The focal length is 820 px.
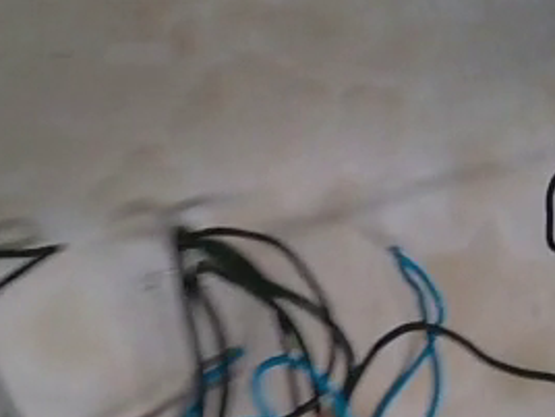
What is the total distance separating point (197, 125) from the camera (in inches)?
7.32

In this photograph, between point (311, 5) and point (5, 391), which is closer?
point (5, 391)

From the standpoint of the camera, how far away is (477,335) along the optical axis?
22.9 cm

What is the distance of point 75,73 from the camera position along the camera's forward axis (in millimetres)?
172

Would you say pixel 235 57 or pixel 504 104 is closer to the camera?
pixel 235 57

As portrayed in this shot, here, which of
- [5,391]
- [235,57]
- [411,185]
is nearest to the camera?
[5,391]

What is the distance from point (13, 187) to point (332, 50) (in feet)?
0.278

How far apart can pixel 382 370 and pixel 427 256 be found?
0.033 meters

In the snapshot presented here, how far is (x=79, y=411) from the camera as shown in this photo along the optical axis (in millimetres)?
170

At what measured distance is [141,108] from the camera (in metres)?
0.179

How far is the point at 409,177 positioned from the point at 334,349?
49mm

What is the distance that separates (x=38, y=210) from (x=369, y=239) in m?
0.085

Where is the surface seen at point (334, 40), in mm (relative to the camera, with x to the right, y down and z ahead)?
(14, -40, 206)

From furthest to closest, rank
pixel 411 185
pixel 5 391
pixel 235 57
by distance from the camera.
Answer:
1. pixel 411 185
2. pixel 235 57
3. pixel 5 391

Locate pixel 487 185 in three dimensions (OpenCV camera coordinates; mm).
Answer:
(58, -6, 232)

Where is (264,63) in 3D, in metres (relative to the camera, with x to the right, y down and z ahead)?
(-0.003, -0.033, 0.195)

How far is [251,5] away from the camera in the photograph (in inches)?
7.63

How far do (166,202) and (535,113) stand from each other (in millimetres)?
118

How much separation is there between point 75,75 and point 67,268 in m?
0.040

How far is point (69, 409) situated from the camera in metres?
0.168

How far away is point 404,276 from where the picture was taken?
216 millimetres

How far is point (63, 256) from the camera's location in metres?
0.169

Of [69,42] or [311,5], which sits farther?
[311,5]
